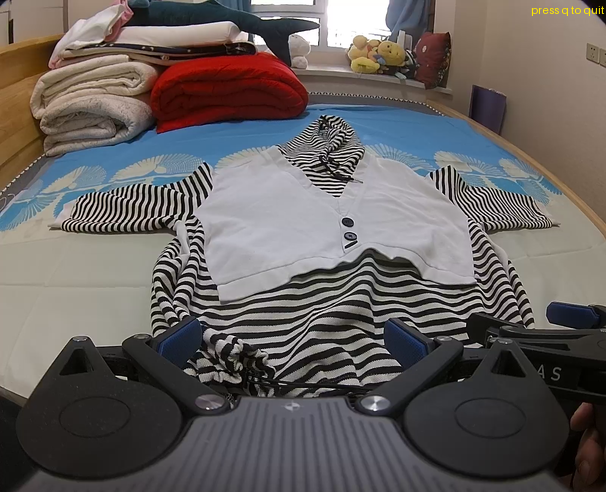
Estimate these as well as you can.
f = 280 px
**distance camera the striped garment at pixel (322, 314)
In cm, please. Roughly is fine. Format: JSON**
{"answer_cm": 29}

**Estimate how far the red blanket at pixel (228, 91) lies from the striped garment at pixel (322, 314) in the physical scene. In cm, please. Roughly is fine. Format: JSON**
{"answer_cm": 87}

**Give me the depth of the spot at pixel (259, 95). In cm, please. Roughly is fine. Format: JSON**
{"answer_cm": 88}

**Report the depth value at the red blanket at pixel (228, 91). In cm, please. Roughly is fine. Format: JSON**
{"answer_cm": 84}

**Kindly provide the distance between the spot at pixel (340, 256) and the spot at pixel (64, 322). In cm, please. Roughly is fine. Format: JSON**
{"answer_cm": 42}

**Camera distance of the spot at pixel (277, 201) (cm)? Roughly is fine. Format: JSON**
{"answer_cm": 51}

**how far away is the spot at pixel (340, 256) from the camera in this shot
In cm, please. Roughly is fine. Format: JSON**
{"answer_cm": 39}

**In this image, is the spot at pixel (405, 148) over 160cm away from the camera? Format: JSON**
{"answer": false}

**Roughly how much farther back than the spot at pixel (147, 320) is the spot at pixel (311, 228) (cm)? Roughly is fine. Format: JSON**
{"answer_cm": 14}

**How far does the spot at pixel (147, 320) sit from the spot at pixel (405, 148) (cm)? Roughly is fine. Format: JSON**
{"answer_cm": 81}

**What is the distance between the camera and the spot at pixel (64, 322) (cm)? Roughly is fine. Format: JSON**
{"answer_cm": 29}

